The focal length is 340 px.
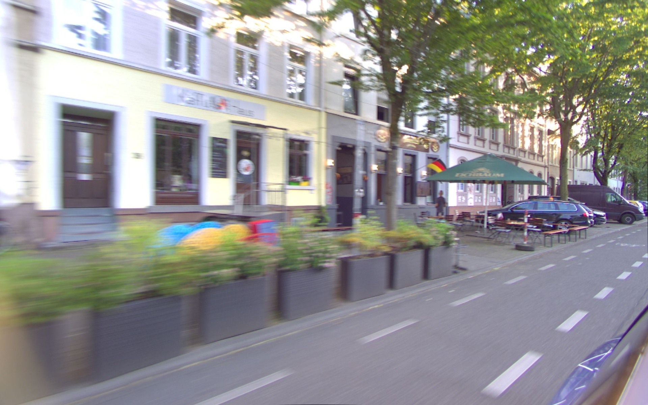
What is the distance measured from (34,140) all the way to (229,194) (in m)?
4.86

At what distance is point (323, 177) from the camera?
43.2ft

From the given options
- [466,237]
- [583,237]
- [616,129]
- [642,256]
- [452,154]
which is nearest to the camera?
[642,256]

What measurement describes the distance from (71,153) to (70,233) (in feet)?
7.41

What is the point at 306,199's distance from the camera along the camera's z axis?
1275cm

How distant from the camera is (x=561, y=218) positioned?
603 inches

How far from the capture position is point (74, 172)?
8933mm

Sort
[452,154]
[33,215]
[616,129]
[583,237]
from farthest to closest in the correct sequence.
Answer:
[616,129]
[452,154]
[583,237]
[33,215]

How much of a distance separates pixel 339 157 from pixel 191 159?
303 inches

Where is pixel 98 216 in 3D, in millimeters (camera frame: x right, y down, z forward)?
(-5819, 452, 8803)

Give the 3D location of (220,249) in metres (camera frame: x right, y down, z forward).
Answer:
(-1.73, 0.86, 5.82)

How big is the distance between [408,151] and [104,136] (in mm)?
12873

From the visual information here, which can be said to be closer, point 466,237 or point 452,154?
point 466,237

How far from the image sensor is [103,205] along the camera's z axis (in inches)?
372

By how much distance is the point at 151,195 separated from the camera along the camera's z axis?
362 inches

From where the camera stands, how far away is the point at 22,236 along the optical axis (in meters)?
7.38

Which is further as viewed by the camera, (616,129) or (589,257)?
(616,129)

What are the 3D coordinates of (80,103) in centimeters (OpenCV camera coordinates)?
(-579, -221, 813)

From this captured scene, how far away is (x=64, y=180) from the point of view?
880 cm

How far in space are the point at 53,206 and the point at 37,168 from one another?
2.85ft

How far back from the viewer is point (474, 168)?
41.1 ft

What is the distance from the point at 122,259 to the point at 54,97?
4.21 metres
